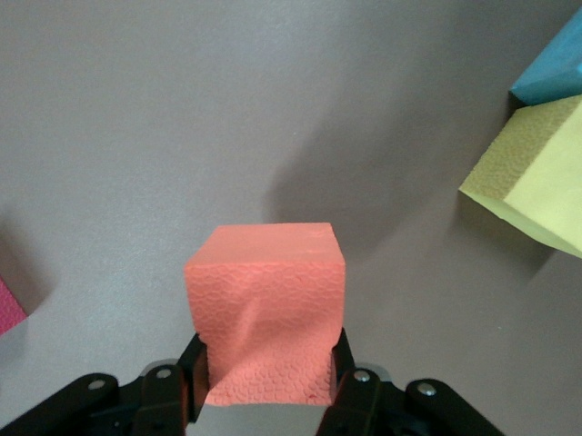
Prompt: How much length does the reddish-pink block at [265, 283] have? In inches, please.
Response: 3.1 in

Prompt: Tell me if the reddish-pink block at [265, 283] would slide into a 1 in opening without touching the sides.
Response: nope

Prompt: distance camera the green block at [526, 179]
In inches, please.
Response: 6.7 in

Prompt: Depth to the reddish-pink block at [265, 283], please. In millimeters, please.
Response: 128 mm

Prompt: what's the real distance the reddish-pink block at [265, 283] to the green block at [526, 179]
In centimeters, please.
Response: 13.8 cm

